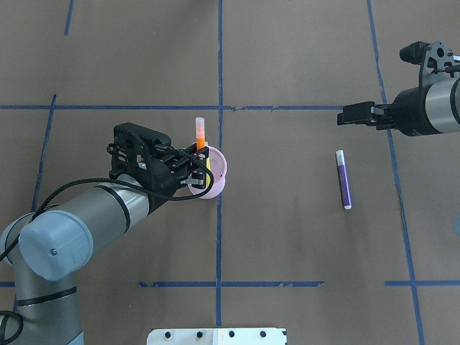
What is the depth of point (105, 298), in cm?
74.3
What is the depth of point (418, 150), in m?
0.861
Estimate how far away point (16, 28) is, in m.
0.974
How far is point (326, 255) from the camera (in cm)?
78.0
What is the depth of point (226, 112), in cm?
89.5
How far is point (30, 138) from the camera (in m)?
0.862
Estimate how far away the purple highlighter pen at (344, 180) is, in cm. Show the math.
Opposite edges: (338, 149), (349, 210)
True span ≈ 13.8 cm
Span in the image = √((349 − 338)² + (210 − 149)²) = 62 px
Focal length ≈ 370 px
Distance from the camera = focal length × true span ÷ span in the image = 370 × 13.8 ÷ 62 = 82.4 cm
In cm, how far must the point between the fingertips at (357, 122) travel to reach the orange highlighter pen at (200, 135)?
29.6
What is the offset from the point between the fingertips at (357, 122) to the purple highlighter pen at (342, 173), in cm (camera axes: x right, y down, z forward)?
1.2, 10.5, 13.1
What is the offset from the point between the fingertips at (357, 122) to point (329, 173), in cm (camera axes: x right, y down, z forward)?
-1.4, 10.4, 14.3
